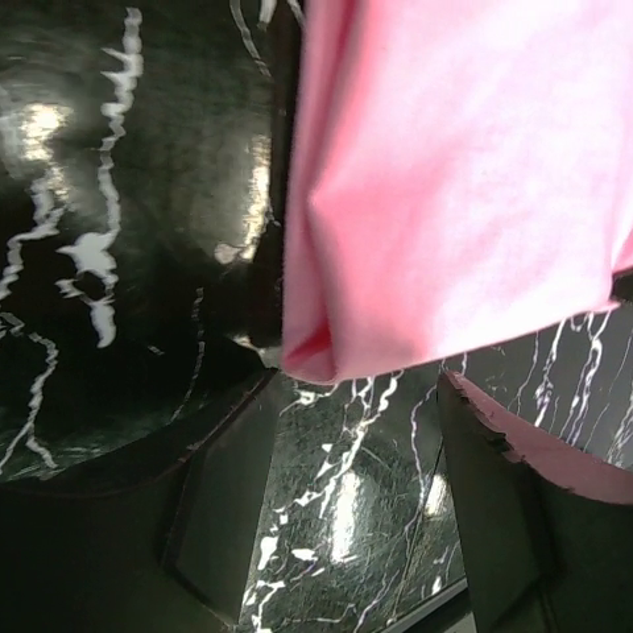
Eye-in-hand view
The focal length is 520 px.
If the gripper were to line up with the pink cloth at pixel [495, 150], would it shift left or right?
right

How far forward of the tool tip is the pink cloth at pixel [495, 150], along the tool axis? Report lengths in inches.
around 2.3 in

